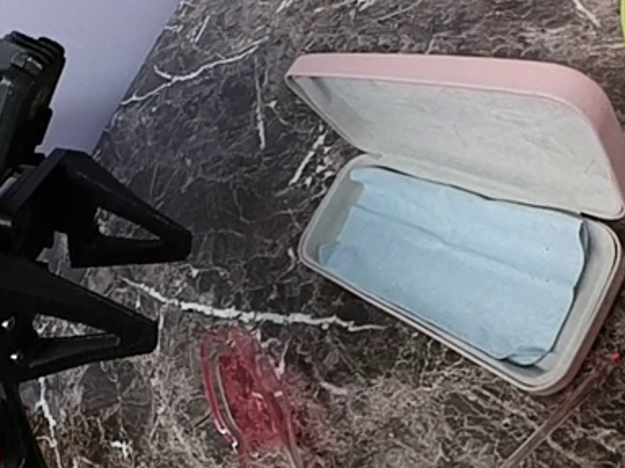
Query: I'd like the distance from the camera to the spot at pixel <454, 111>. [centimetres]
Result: Its depth is about 22.5 centimetres.
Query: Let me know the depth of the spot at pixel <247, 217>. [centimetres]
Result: Its depth is about 37.5 centimetres.
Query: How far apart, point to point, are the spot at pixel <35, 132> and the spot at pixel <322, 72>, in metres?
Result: Close to 0.129 metres.
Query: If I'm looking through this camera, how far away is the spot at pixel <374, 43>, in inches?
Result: I'd say 14.3 inches.
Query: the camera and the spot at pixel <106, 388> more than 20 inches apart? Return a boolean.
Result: False
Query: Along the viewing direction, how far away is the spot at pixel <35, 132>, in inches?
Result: About 8.6 inches from the camera.
